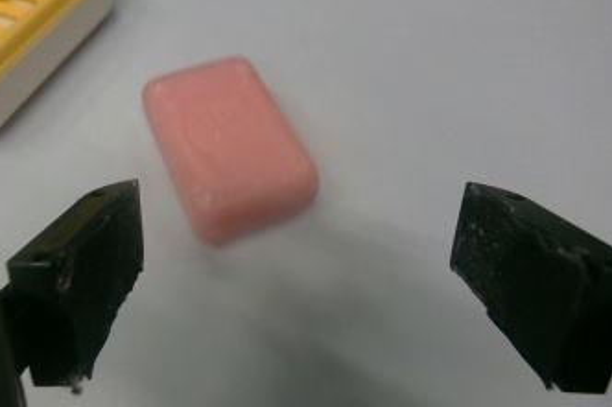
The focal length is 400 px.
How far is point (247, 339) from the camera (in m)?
0.148
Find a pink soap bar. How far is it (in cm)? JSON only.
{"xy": [240, 164], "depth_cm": 15.1}
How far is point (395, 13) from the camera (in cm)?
25.3
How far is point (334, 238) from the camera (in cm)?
17.0
